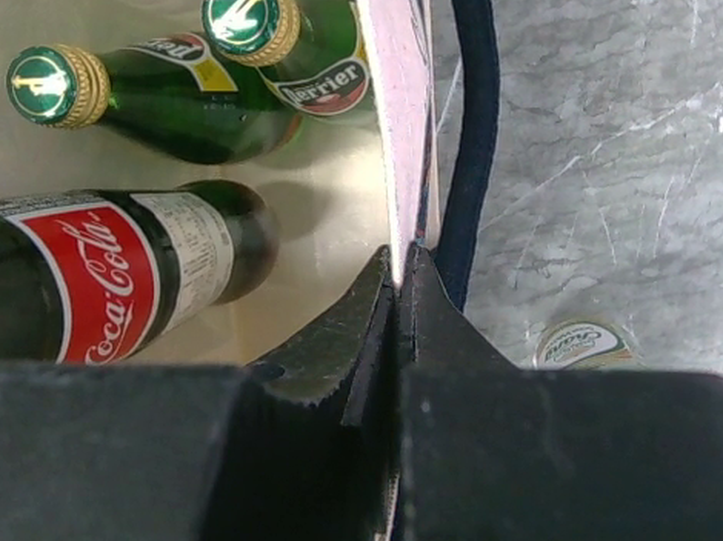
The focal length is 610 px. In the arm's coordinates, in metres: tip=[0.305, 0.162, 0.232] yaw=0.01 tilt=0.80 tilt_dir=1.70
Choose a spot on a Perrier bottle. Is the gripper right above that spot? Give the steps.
Perrier bottle: pixel (168, 92)
Spot straight below the gripper: (467, 186)
Gap right in the image: about -0.109 m
Gap up in the image: about 0.048 m
Image right, in the arm's axes = (cos(yaw), sin(yaw)) = (cos(0.01), sin(0.01)) = (1.000, 0.010)
Image up, in the arm's axes = (-sin(yaw), cos(yaw)) = (-0.010, 1.000)
Move = gap right * image right + gap up * image up = -0.109 * (1.000, 0.010) + 0.048 * (-0.010, 1.000) = (-0.109, 0.047) m
New position = tip + move = (0.305, 0.162) + (-0.109, 0.047) = (0.196, 0.209) m
Length of the move = sqrt((-0.109)^2 + 0.047^2) = 0.119 m
Lined up (within 0.02 m)? 0.119 >= 0.02, so no
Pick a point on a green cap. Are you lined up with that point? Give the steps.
Green cap: pixel (249, 13)
Spot straight below the gripper: (467, 186)
Gap right in the image: about -0.051 m
Gap up in the image: about 0.068 m
Image right, in the arm's axes = (cos(yaw), sin(yaw)) = (cos(0.01), sin(0.01)) = (1.000, 0.010)
Image up, in the arm's axes = (-sin(yaw), cos(yaw)) = (-0.010, 1.000)
Move = gap right * image right + gap up * image up = -0.051 * (1.000, 0.010) + 0.068 * (-0.010, 1.000) = (-0.052, 0.067) m
New position = tip + move = (0.305, 0.162) + (-0.052, 0.067) = (0.253, 0.229) m
Length of the move = sqrt((-0.052)^2 + 0.067^2) = 0.085 m
Lined up (within 0.02 m)? 0.085 >= 0.02, so no
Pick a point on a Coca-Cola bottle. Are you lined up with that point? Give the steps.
Coca-Cola bottle: pixel (71, 277)
Spot straight below the gripper: (467, 186)
Gap right in the image: about -0.096 m
Gap up in the image: about -0.009 m
Image right, in the arm's axes = (cos(yaw), sin(yaw)) = (cos(0.01), sin(0.01)) = (1.000, 0.010)
Image up, in the arm's axes = (-sin(yaw), cos(yaw)) = (-0.010, 1.000)
Move = gap right * image right + gap up * image up = -0.096 * (1.000, 0.010) + (-0.009) * (-0.010, 1.000) = (-0.096, -0.010) m
New position = tip + move = (0.305, 0.162) + (-0.096, -0.010) = (0.209, 0.152) m
Length of the move = sqrt((-0.096)^2 + (-0.010)^2) = 0.097 m
Lined up (within 0.02 m)? 0.097 >= 0.02, so no
